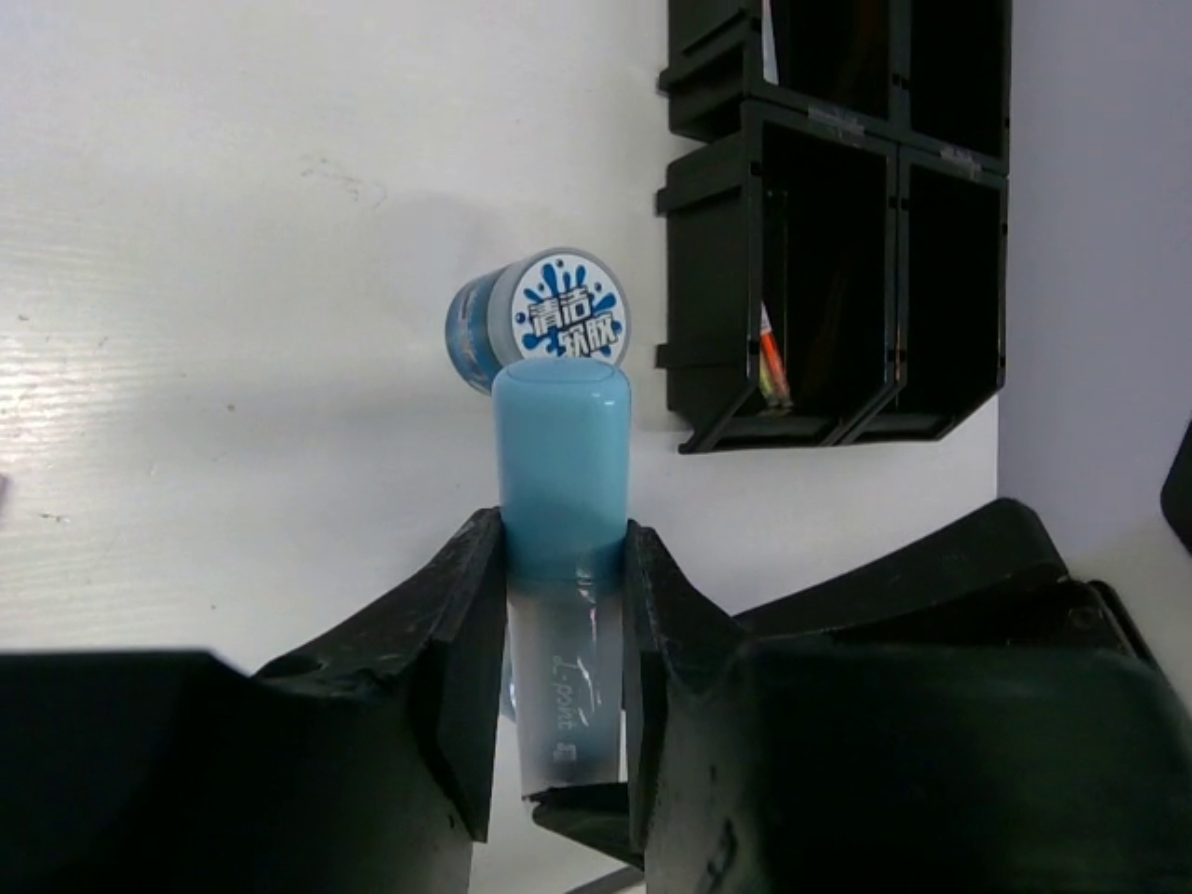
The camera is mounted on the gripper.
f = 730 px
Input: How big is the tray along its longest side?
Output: The longest visible dimension of the tray is 0.187 metres.
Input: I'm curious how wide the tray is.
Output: The tray has a width of 0.129 metres.
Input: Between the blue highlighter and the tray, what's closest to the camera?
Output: Looking at the blue highlighter and the tray, what sits nearer the lens is the blue highlighter.
